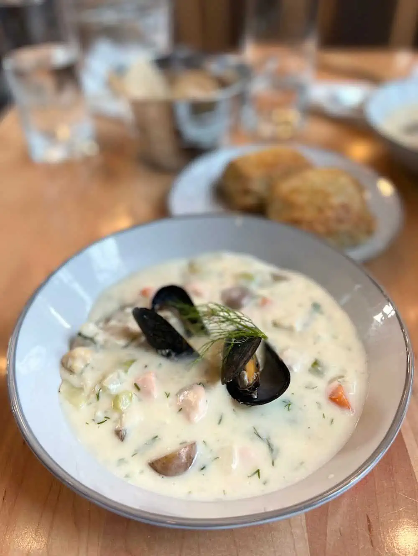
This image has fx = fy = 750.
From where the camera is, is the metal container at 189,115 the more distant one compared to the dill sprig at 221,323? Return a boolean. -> true
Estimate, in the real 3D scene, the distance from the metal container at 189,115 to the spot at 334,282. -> About 20.4 cm.
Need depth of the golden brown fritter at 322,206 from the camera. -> Close to 52.1 cm.
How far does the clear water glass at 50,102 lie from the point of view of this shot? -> 62.7 cm from the camera.
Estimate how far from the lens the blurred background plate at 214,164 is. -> 59.4 cm.
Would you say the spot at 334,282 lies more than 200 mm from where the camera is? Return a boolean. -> true
